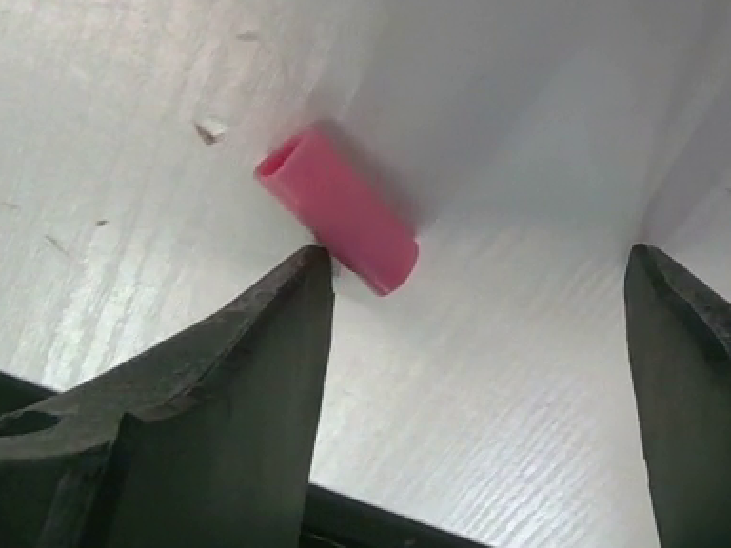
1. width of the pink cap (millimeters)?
around 13 mm
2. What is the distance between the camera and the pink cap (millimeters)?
around 140 mm
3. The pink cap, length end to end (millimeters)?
around 33 mm
